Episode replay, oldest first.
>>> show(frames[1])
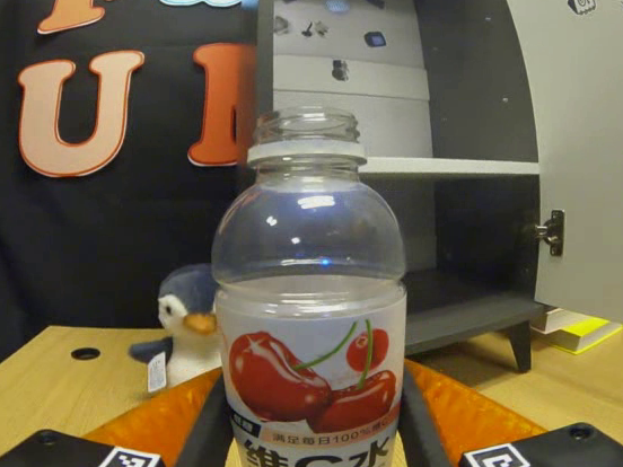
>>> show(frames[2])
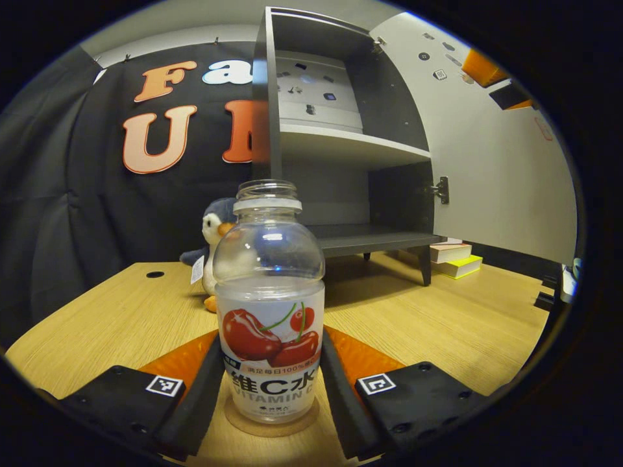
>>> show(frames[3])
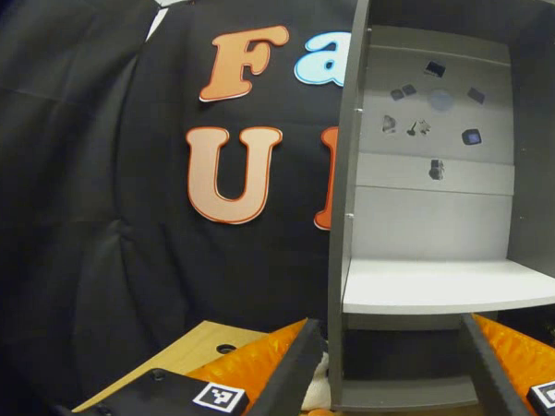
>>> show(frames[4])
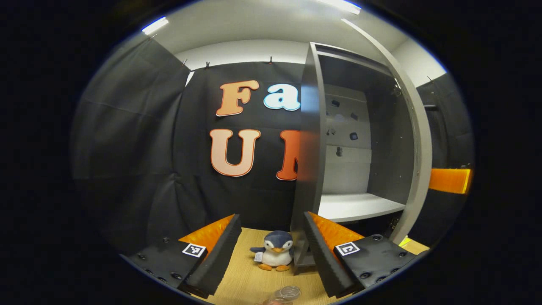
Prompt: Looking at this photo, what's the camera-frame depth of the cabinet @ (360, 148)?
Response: Roughly 51.4cm.

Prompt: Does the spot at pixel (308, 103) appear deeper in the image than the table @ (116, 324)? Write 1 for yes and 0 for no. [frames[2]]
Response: 1

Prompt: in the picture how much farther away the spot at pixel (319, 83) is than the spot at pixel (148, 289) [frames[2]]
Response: Roughly 16.5cm.

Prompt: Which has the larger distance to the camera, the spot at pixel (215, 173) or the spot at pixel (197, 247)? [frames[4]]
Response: The spot at pixel (215, 173).

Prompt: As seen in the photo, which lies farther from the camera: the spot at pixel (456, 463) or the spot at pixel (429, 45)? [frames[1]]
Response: The spot at pixel (429, 45).

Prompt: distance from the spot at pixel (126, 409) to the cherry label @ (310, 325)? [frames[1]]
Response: Roughly 43.2cm.

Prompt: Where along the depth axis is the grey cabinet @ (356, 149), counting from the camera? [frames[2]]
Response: Roughly 35.4cm.

